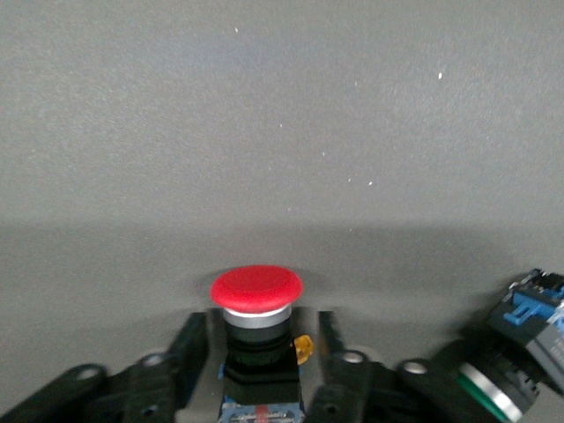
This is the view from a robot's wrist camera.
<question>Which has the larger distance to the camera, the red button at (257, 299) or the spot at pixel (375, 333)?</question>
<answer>spot at pixel (375, 333)</answer>
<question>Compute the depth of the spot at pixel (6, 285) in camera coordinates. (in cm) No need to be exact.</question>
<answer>16</answer>
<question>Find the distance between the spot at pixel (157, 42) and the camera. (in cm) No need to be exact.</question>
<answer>15</answer>
